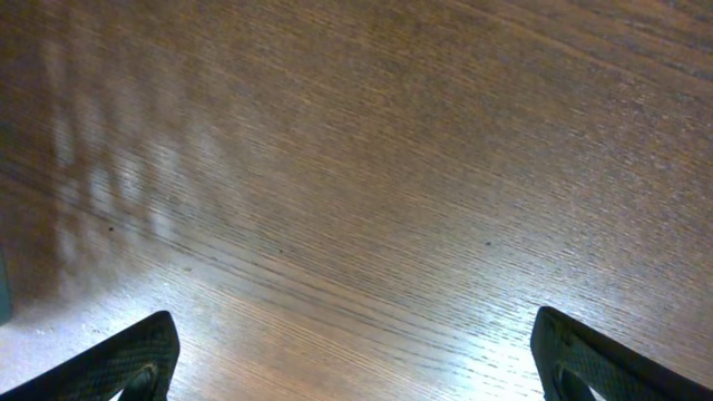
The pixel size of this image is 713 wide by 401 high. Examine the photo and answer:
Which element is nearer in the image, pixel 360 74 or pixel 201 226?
pixel 360 74

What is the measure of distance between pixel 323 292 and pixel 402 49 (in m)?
0.13

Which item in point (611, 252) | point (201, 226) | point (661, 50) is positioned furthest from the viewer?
point (201, 226)

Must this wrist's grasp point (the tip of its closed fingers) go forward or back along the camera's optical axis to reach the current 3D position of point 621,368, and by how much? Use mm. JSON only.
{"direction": "back", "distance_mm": 29}

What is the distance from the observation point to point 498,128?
14.8cm

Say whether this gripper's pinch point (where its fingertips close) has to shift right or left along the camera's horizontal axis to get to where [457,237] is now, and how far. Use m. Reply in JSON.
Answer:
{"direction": "right", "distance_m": 0.047}

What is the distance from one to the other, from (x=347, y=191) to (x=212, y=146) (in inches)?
2.82

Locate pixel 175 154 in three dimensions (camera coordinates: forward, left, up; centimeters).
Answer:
(18.7, 9.5, 2.4)

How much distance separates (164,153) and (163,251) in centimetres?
6.1

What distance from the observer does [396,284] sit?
18.5 cm

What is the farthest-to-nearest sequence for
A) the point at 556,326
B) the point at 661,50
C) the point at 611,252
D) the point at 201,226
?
the point at 201,226
the point at 611,252
the point at 661,50
the point at 556,326

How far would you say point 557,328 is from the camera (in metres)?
0.09

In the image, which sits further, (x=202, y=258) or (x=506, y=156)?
(x=202, y=258)

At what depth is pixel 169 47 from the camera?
0.17m

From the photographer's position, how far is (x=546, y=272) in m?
0.17

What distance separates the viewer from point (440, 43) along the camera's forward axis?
14.2 cm

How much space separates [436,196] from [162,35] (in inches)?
5.76

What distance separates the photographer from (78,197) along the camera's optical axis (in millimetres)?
212

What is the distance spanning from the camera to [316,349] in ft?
0.70

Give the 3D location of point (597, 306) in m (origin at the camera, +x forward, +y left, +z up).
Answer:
(0.166, -0.111, -0.049)

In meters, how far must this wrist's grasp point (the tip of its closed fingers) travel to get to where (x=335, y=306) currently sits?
0.11

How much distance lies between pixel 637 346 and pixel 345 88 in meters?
0.18

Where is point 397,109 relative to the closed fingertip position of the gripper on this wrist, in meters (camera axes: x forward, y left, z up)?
(0.059, -0.018, 0.073)

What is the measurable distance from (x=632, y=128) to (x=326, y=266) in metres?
0.15

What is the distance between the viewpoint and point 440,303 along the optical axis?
0.18 meters

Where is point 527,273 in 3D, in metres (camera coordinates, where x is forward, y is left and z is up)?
(0.168, -0.079, -0.034)
